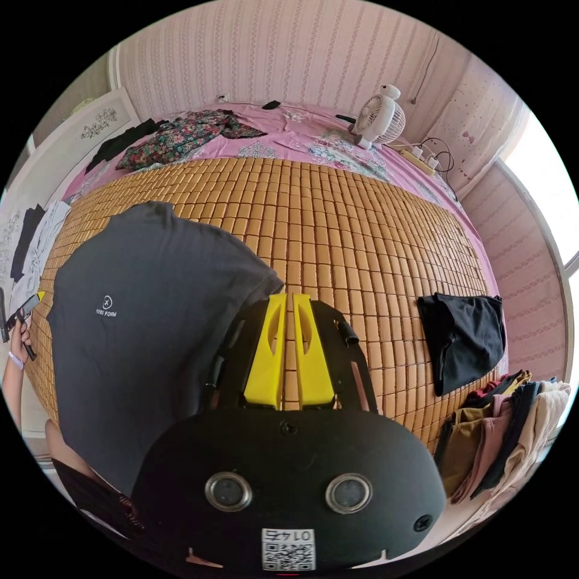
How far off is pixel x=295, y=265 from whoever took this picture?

Around 25.8 cm.

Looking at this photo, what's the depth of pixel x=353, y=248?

Around 28.3 cm.

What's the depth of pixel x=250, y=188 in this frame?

Around 31.0 cm.

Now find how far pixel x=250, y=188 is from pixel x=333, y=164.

Around 26.9 cm.

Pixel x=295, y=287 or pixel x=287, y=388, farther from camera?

Pixel x=295, y=287.

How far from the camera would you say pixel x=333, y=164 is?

Around 39.3 cm.

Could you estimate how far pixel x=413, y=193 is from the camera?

Around 41.3 cm.

